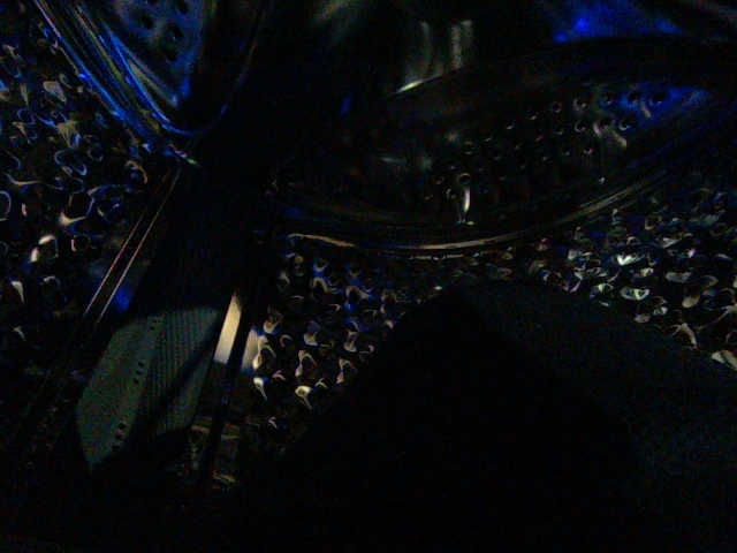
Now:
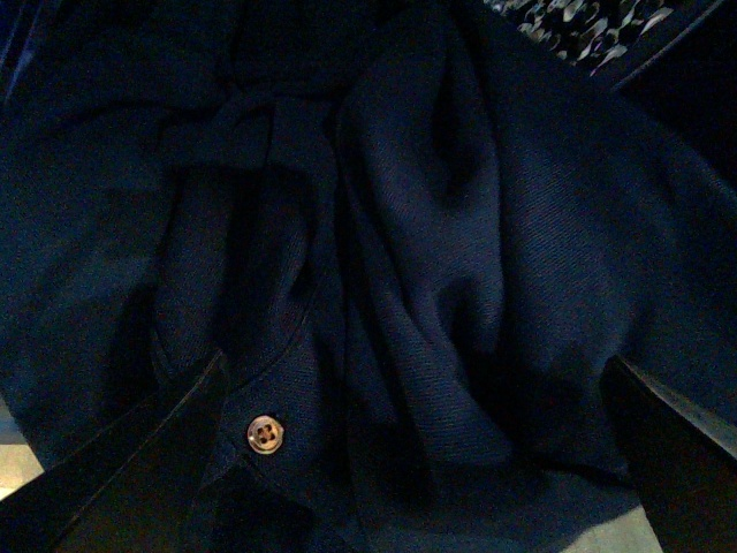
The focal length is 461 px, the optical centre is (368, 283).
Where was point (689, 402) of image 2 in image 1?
on the gripper
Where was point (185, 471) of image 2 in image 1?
on the gripper
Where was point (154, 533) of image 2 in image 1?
on the gripper
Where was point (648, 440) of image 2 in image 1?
on the gripper
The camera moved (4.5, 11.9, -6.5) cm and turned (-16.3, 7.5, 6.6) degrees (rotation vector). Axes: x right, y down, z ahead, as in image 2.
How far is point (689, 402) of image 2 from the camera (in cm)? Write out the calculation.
Same point in image 1: it moves with the camera, so can't triangulate
Depth by eye ≈ 8.3 cm
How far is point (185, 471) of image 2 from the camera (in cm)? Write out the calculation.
Same point in image 1: it moves with the camera, so can't triangulate
Depth by eye ≈ 8.4 cm
